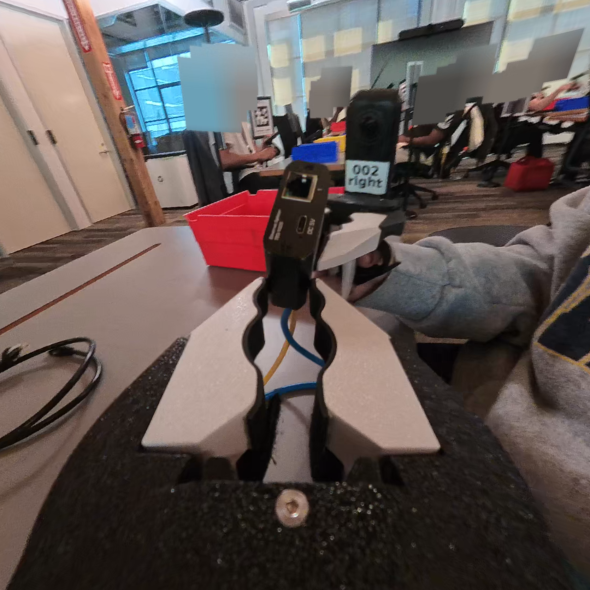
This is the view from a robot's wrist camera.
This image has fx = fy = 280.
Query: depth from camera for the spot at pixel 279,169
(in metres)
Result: Somewhere near 1.803 m.
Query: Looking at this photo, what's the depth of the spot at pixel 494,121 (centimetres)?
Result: Looks like 353.6 cm.
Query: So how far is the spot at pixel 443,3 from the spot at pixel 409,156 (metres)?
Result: It comes to 4.006 m.
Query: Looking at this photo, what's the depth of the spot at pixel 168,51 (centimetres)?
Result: I'd say 456.2 cm.
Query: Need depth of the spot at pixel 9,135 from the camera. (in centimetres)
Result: It's 328.4 cm away.
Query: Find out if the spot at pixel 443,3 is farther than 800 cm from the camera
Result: no
